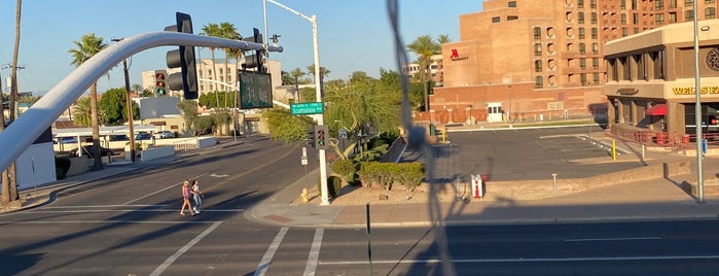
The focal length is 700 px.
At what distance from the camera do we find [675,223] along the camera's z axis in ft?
69.6

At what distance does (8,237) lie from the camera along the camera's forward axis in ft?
75.7

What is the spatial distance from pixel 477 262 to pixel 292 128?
21.1 meters

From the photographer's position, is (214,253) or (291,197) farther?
(291,197)

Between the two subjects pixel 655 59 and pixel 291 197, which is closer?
pixel 291 197

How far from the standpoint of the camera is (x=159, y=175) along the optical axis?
4512 cm

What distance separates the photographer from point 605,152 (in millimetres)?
43344

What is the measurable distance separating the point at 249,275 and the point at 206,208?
1310 cm

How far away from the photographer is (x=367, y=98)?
121ft

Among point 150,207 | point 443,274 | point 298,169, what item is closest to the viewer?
point 443,274

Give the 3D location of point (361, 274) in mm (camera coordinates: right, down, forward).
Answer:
(47, 3109, 15984)

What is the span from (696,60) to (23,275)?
2214 cm

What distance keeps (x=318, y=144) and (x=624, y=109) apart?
40.6m

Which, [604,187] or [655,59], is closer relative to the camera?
[604,187]

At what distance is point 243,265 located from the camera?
57.1 ft

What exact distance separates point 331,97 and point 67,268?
21178 mm

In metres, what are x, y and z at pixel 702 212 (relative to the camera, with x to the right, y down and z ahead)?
(11.03, 2.40, 22.56)

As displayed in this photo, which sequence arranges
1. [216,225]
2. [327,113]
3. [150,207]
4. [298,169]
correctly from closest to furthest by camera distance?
[216,225]
[150,207]
[327,113]
[298,169]

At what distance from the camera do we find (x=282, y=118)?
38406 mm

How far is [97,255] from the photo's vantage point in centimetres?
1933

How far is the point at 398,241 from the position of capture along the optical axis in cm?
1980

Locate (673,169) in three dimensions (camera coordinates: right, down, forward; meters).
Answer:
(14.07, 1.41, 31.42)

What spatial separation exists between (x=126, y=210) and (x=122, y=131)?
130 ft
